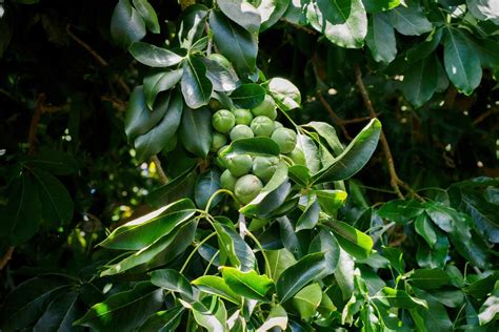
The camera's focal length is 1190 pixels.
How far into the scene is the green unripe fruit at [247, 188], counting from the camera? Somewhere near 1.5 m.
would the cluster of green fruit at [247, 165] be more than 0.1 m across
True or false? True.
